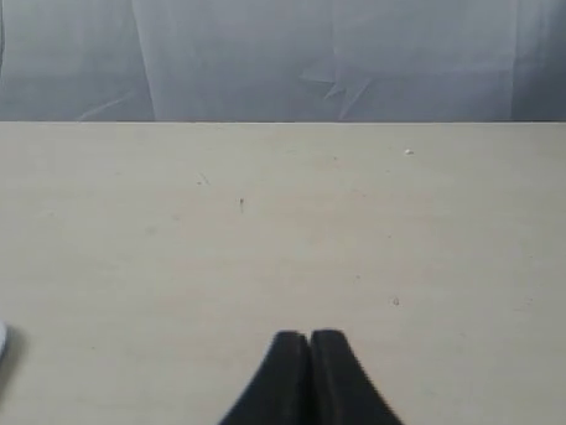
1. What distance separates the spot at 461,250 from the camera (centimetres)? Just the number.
46.8
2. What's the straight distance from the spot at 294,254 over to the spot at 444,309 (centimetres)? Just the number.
12.2
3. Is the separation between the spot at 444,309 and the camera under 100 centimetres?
Yes.
